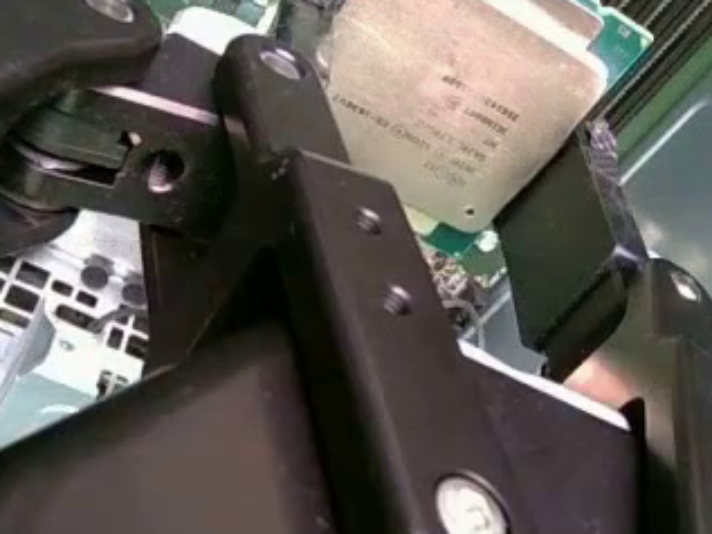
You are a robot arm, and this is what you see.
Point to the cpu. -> (461, 72)
